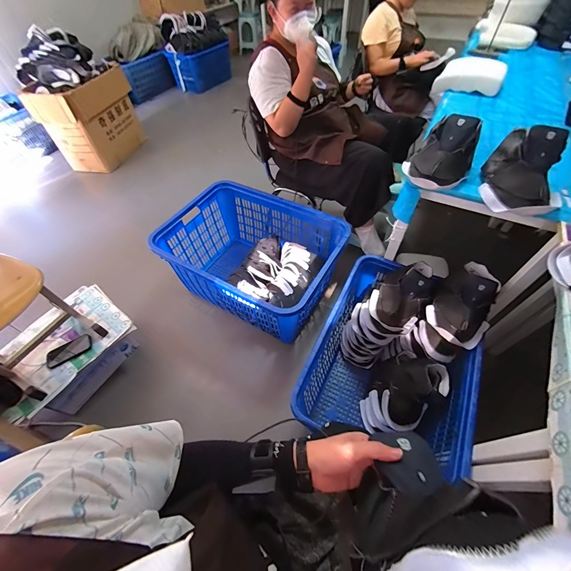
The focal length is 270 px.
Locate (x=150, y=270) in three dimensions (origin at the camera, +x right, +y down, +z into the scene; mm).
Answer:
(-967, -105, 1938)

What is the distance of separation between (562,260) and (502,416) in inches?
32.15

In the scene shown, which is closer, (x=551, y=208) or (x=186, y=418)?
(x=551, y=208)

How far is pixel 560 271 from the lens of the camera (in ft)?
2.074

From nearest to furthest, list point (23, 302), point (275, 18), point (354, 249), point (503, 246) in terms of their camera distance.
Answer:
point (23, 302)
point (275, 18)
point (354, 249)
point (503, 246)

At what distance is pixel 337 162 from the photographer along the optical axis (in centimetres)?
120.7

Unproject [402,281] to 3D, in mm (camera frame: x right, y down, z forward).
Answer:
(426, -15, 992)

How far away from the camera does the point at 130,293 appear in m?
1.895

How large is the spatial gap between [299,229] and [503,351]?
3.640 ft

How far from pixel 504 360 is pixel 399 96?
170.2 cm

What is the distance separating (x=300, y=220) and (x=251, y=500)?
1.245 metres

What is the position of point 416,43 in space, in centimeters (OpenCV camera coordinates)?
(85.2, -157.8, 177.2)

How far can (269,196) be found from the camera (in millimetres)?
1461

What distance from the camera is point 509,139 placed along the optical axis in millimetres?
788

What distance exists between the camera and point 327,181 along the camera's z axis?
4.228 ft

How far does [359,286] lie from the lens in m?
1.260

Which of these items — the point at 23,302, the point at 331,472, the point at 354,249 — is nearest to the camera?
the point at 331,472

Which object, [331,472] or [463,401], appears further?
[463,401]

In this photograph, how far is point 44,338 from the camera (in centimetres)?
112.9

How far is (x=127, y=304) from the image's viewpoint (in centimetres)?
186.1

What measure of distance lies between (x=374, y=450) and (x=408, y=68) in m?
2.166

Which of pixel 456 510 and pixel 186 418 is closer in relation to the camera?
pixel 456 510

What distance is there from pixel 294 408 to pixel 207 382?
0.632 metres
